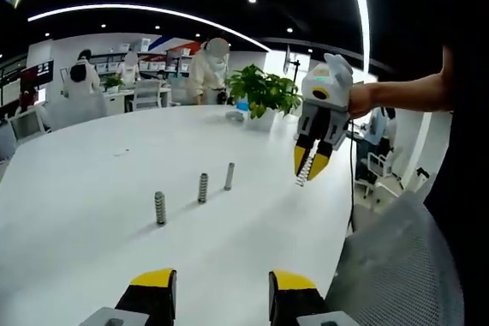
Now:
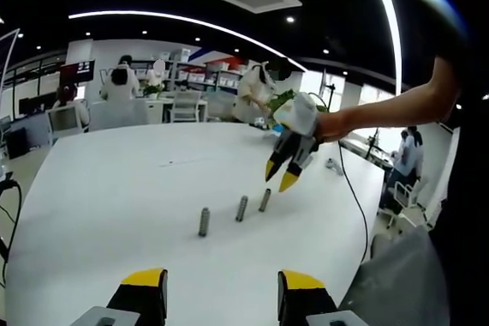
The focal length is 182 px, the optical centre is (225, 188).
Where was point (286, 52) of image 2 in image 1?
[249, 34]
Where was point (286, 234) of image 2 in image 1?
[256, 212]
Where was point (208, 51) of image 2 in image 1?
[168, 39]
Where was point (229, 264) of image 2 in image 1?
[193, 253]
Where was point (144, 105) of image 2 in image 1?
[105, 99]
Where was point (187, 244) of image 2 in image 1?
[148, 234]
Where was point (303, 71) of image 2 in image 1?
[267, 51]
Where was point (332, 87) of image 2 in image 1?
[297, 63]
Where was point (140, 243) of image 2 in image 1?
[96, 241]
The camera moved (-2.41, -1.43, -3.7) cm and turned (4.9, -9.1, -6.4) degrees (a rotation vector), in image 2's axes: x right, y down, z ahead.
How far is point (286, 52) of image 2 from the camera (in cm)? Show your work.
Match in image 1: (249, 34)
Lens distortion: too large to triangulate
Estimated depth ≈ 434.4 cm
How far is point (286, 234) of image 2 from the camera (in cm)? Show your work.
Match in image 1: (256, 212)
Lens distortion: small
Corrected for the turn = (256, 212) rotated by (-4.9, 9.1, 6.4) degrees = (284, 235)
Shift in x = 284 − 286 = -2 px, too small to triangulate
Estimated depth ≈ 36.1 cm
